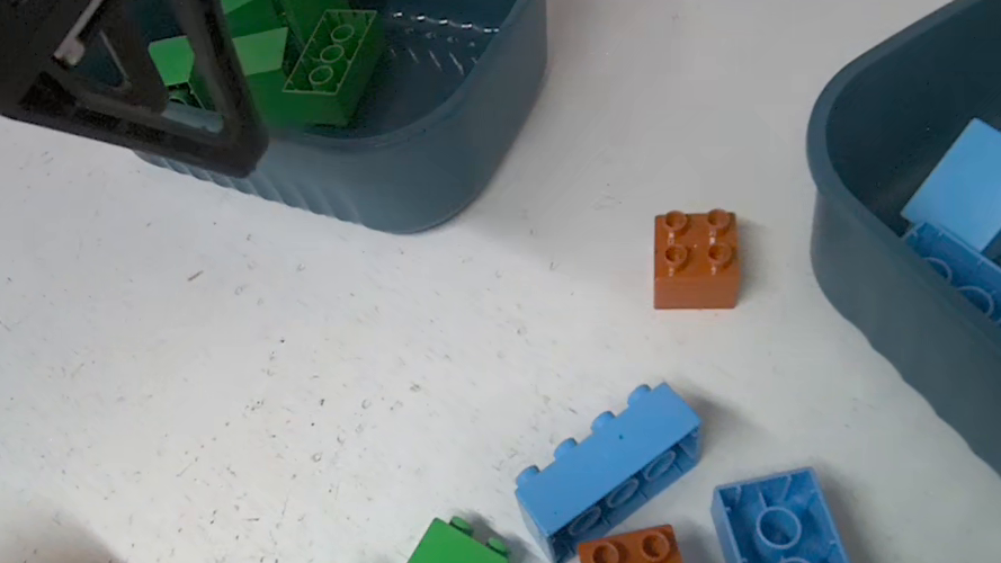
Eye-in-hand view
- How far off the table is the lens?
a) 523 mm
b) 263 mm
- b) 263 mm
